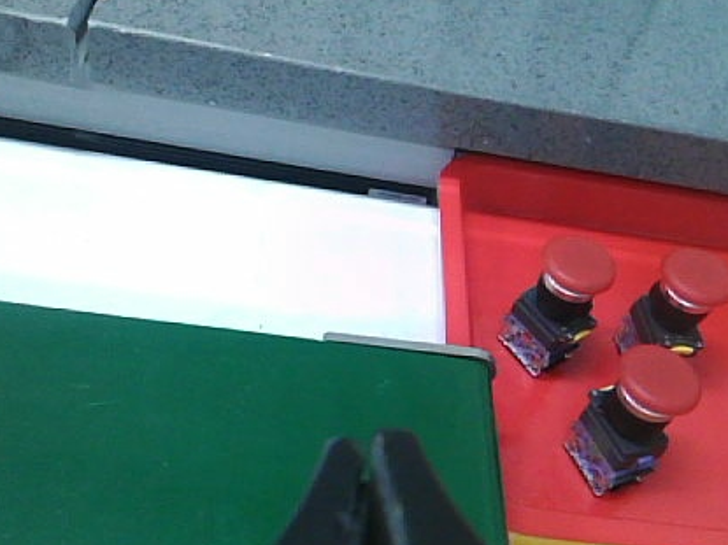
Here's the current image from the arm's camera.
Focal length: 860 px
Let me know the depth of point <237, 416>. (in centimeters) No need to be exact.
35 cm
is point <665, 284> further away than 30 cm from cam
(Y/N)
Y
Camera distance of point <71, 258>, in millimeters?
470 mm
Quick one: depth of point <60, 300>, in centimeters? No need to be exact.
45 cm
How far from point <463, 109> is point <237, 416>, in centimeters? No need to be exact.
23 cm
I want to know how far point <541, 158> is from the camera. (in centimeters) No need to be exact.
51 cm
